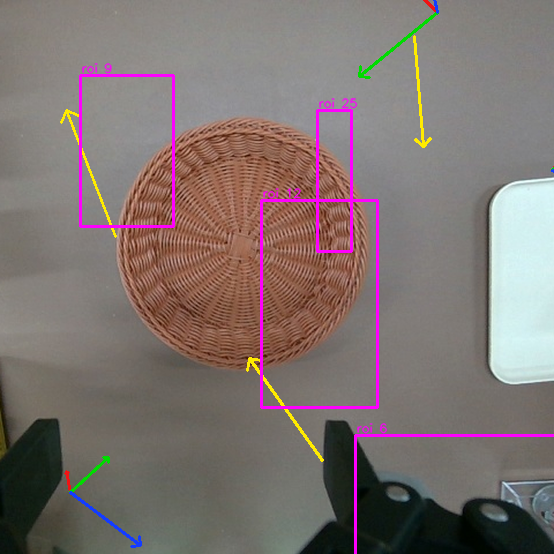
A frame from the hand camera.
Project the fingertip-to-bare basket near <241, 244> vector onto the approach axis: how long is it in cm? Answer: 41.0 centimeters
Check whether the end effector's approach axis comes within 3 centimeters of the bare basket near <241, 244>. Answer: no
